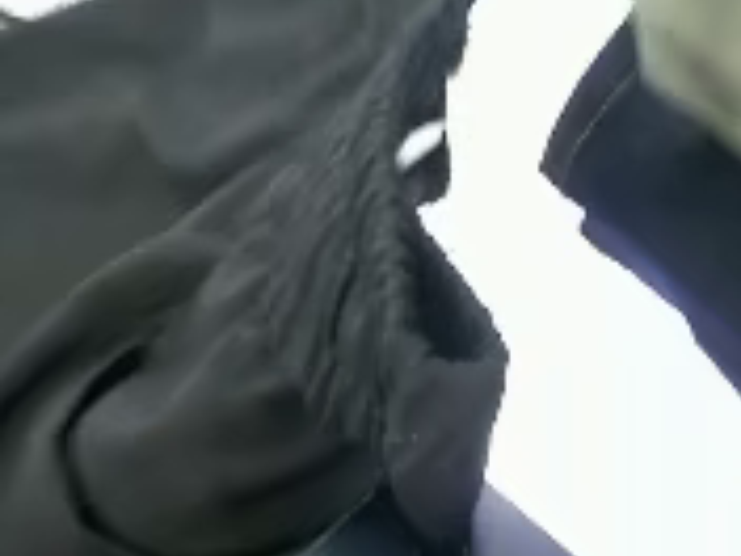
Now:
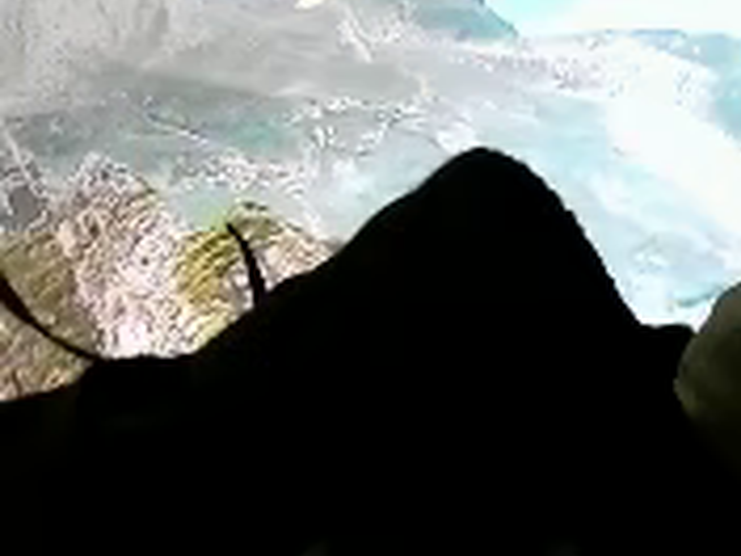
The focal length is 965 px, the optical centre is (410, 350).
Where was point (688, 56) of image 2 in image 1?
out of view
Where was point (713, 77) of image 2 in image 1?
out of view
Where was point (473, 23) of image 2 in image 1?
out of view
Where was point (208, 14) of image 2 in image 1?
out of view
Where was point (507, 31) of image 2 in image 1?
out of view
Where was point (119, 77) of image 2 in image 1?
out of view
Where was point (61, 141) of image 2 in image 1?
out of view
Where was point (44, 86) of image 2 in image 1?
out of view
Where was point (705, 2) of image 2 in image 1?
out of view
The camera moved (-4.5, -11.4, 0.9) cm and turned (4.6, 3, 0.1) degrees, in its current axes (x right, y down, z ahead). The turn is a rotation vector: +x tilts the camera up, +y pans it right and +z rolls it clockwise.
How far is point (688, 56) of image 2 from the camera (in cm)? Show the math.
Same point in image 1: out of view, so can't triangulate
Estimated depth ~ 46.9 cm
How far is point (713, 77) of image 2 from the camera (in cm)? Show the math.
Same point in image 1: out of view, so can't triangulate
Estimated depth ~ 46.2 cm
